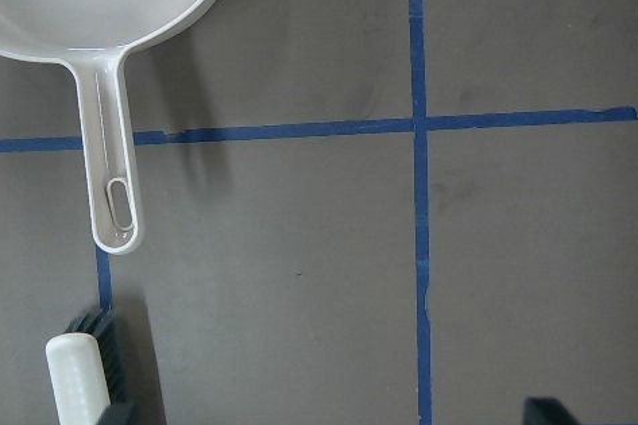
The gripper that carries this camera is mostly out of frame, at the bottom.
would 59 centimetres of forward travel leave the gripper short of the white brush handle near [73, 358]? no
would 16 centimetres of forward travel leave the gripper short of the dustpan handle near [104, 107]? yes
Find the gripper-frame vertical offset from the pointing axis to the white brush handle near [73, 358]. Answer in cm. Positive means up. -9
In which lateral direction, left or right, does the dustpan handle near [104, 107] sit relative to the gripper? left
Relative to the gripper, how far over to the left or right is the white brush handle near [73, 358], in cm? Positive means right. -16
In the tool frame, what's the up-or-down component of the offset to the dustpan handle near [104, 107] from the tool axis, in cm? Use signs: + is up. 9
